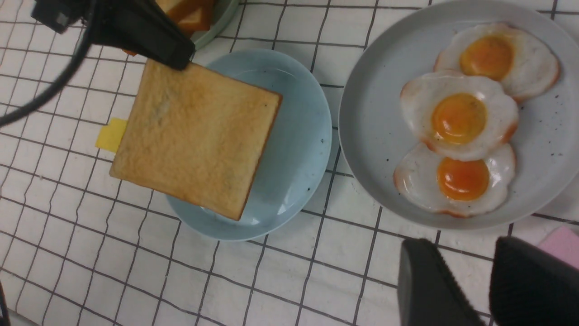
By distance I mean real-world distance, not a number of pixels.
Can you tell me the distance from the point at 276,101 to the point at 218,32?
15.4 cm

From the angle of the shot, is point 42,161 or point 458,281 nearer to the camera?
point 458,281

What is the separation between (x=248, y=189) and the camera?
1.176 feet

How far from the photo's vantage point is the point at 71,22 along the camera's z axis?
0.885 ft

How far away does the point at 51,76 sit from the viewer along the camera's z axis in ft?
1.856

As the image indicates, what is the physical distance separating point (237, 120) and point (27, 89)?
1.327 ft

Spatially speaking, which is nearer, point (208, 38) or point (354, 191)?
point (354, 191)

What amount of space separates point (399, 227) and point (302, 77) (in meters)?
0.165

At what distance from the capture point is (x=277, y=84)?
0.413m

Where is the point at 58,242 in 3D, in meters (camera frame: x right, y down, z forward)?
(-0.287, 0.086, 0.493)

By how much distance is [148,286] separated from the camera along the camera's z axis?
42.6 cm

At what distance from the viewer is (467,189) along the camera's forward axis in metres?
0.316

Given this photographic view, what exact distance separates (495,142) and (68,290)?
46.6 cm

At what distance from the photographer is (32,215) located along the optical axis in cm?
52.2

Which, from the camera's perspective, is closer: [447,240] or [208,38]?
[447,240]

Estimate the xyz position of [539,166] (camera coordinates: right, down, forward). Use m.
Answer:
(0.180, -0.003, 0.307)

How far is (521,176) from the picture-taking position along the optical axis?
31.0 centimetres

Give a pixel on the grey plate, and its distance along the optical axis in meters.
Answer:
(375, 136), 0.362 meters

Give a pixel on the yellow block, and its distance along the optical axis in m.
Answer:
[111, 133], 0.442 m
